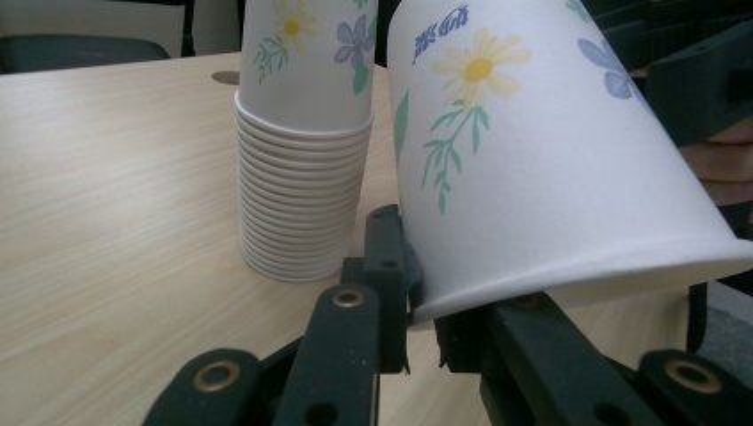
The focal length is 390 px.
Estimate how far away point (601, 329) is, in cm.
25.1
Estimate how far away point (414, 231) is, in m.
0.09
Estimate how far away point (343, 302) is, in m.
0.07
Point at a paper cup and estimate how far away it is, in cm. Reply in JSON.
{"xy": [554, 201], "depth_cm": 7.0}
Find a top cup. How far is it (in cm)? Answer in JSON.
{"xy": [306, 57], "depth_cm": 16.0}
